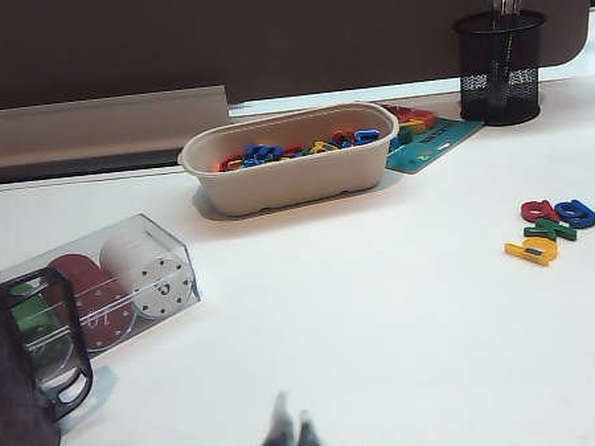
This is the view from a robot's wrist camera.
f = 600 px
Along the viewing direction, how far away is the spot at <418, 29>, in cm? 67.3
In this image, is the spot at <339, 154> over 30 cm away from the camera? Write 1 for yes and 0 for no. 1
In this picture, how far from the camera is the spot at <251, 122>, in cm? 57.3
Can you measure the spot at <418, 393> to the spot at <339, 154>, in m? 0.227
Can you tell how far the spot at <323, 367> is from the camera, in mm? 342
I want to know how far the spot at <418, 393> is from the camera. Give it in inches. 12.3
